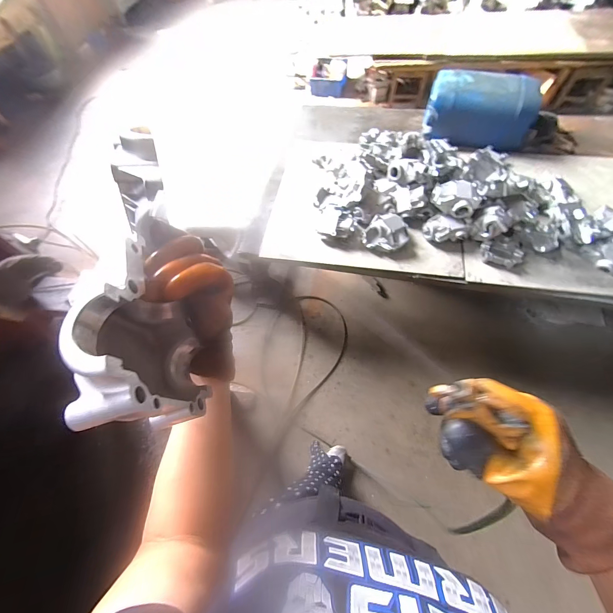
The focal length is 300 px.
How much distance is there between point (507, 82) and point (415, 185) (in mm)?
714

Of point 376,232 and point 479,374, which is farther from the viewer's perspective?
point 479,374

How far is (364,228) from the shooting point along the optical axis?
1.250 m

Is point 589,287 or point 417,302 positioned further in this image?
point 417,302

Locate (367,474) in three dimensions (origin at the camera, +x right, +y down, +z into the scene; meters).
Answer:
(0.239, 0.660, 1.183)

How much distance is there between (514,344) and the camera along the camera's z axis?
153.8cm

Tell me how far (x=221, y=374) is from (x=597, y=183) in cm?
178.4

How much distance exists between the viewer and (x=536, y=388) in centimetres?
150.1

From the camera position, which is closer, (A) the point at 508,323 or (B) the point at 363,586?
(B) the point at 363,586

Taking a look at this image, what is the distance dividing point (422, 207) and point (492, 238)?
0.946ft

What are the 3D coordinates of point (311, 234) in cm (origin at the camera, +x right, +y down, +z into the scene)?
(2.0, -29.9, 125.2)

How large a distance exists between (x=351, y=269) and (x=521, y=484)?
3.614 ft

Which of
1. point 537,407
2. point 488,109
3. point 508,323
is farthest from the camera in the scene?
point 508,323

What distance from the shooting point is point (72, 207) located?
2052 mm

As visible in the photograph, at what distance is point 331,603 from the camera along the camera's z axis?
0.598ft

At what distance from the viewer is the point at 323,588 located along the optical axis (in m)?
0.189

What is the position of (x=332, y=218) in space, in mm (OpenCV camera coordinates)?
(101, -348, 1194)

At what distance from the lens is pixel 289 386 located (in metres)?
1.362

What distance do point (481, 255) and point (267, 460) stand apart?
116.4cm

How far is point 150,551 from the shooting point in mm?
259

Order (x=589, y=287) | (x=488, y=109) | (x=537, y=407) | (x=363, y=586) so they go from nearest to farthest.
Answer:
(x=363, y=586) < (x=537, y=407) < (x=589, y=287) < (x=488, y=109)

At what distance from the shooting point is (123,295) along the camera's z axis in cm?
20.5

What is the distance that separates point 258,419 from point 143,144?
1164mm
